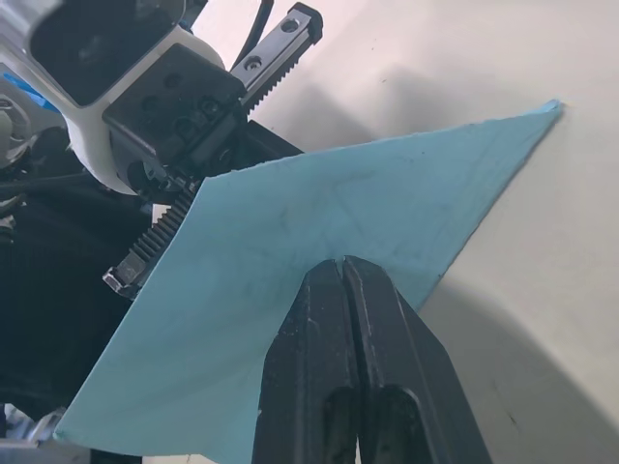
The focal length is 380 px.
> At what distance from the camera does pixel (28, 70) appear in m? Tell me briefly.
It's roughly 0.09m from the lens.
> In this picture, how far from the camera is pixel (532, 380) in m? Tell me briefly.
Roughly 0.08m.
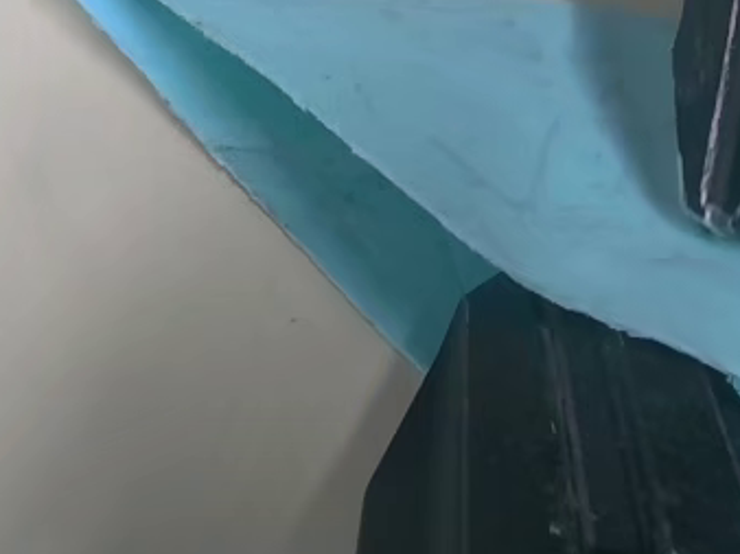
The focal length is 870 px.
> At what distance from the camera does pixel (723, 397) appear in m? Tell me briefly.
It's roughly 0.07m from the lens.
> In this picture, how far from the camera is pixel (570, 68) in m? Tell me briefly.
Roughly 0.10m.
